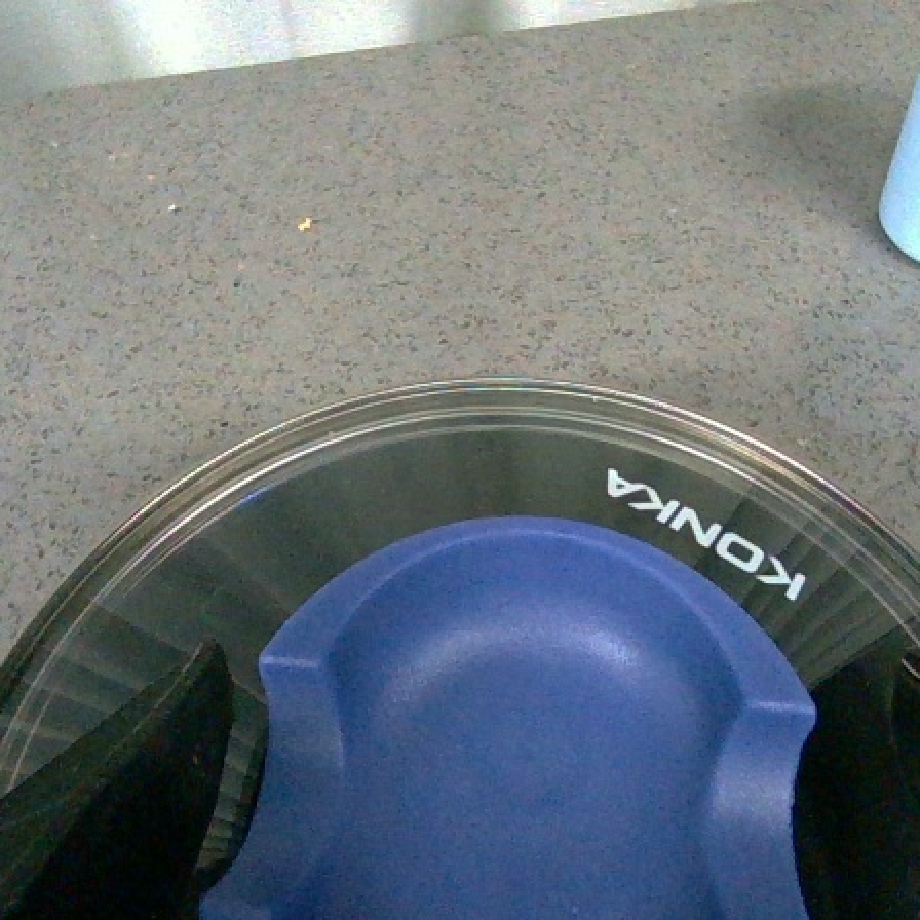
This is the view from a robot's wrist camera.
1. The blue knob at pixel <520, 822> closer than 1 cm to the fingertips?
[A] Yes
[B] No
[B]
